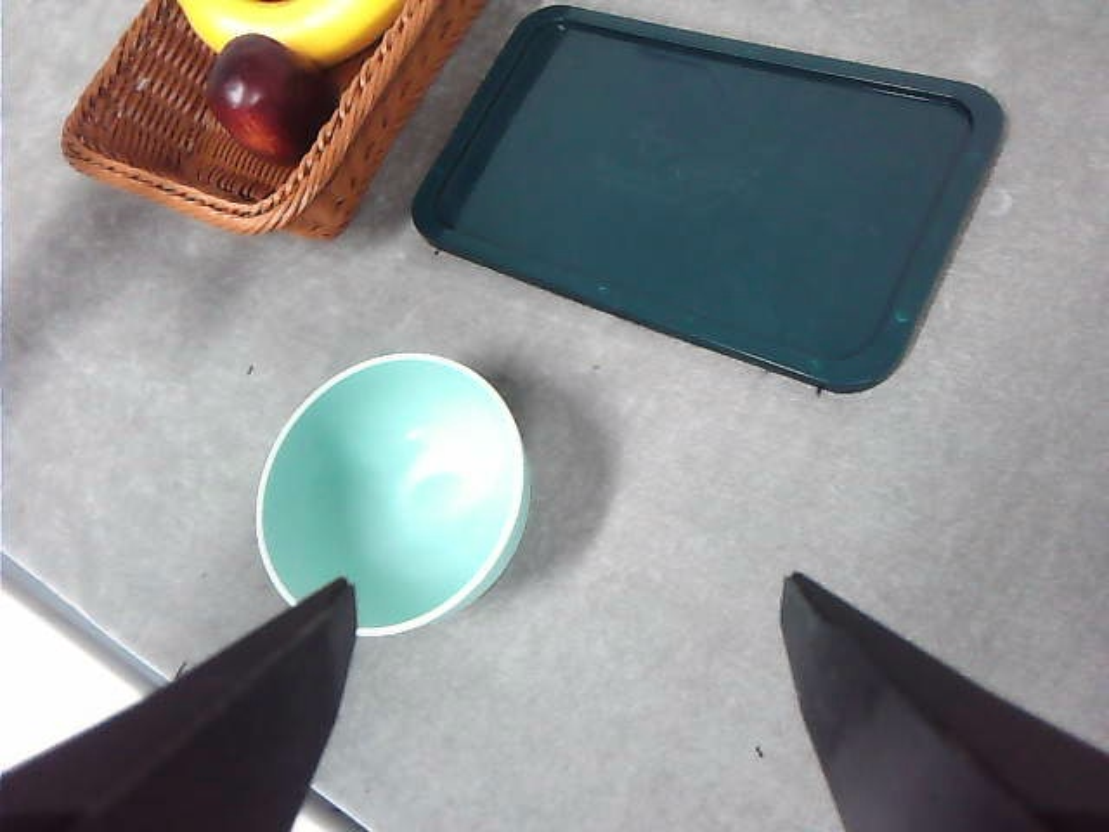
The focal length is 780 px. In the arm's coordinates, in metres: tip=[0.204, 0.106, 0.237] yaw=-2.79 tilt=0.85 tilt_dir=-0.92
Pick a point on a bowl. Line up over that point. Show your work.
Bowl: at (394, 489)
Going straight down, the gripper lands at: (736, 706)
Offset right in the image: about -0.155 m
Offset up in the image: about 0.100 m
Image right, in the arm's axes = (cos(yaw), sin(yaw)) = (cos(-2.79), sin(-2.79)) = (-0.939, -0.344)
Image up, in the arm's axes = (-sin(yaw), cos(yaw)) = (0.344, -0.939)
Move = offset right * image right + offset up * image up = -0.155 * (-0.939, -0.344) + 0.100 * (0.344, -0.939) = (0.180, -0.041) m
Target = tip + move = (0.204, 0.106) + (0.180, -0.041) = (0.384, 0.065) m
Length of the move = sqrt(0.180^2 + (-0.041)^2) = 0.185 m
Lined up to begin with (within 0.02 m)? 0.185 >= 0.02, so no
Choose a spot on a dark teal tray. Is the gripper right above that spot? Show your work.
Dark teal tray: at (759, 203)
Going straight down, the gripper lands at: (736, 706)
Offset right in the image: about 0.030 m
Offset up in the image: about 0.227 m
Image right, in the arm's axes = (cos(yaw), sin(yaw)) = (cos(-2.79), sin(-2.79)) = (-0.939, -0.344)
Image up, in the arm's axes = (-sin(yaw), cos(yaw)) = (0.344, -0.939)
Move = offset right * image right + offset up * image up = 0.030 * (-0.939, -0.344) + 0.227 * (0.344, -0.939) = (0.050, -0.223) m
Target = tip + move = (0.204, 0.106) + (0.050, -0.223) = (0.254, -0.117) m
Length of the move = sqrt(0.050^2 + (-0.223)^2) = 0.229 m
Lined up (within 0.02 m)? 0.229 >= 0.02, so no
